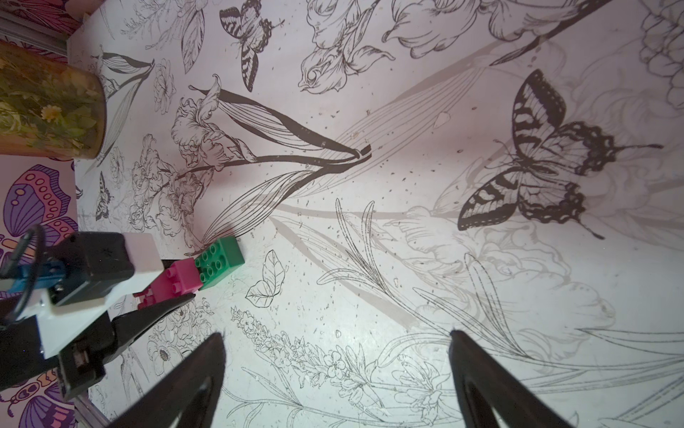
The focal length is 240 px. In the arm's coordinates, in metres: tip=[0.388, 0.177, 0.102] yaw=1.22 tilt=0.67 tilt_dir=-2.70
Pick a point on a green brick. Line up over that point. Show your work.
Green brick: at (219, 260)
Spot straight below the gripper: (400, 282)
Error right in the image: about -0.179 m
Error up in the image: about 0.000 m
Image right, in the arm's axes = (cos(yaw), sin(yaw)) = (cos(1.22), sin(1.22)) = (0.344, 0.939)
Image up, in the arm's axes = (-sin(yaw), cos(yaw)) = (-0.939, 0.344)
Move = error right * image right + error up * image up = -0.179 * (0.344, 0.939) + 0.000 * (-0.939, 0.344) = (-0.062, -0.168) m
Target = tip + move = (0.388, 0.177) + (-0.062, -0.168) = (0.326, 0.009) m
Length of the move = sqrt((-0.062)^2 + (-0.168)^2) = 0.179 m
Lined up already (within 0.02 m)? 0.179 >= 0.02, so no
